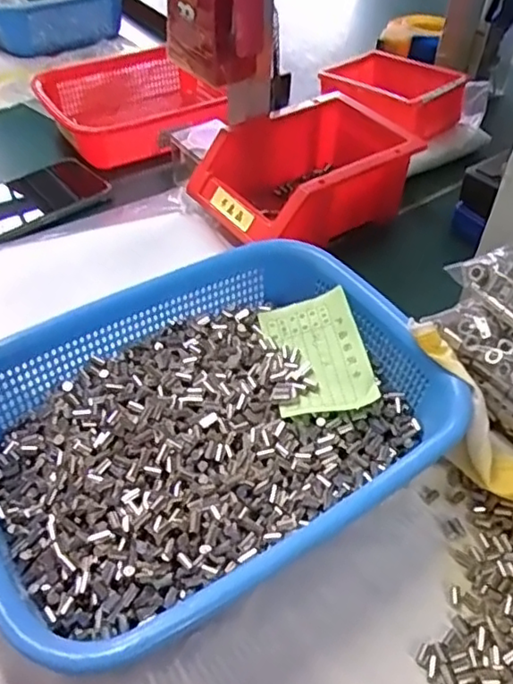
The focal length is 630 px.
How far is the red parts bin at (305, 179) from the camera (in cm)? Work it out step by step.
Opposite edges: (203, 210), (421, 140)
Real size ≈ 21.3 cm
Size in the image = √((421 − 203)² + (210 − 140)²) = 229 px
Depth = focal length × real size ÷ size in the image = 630 × 21.3 ÷ 229 = 58.6 cm
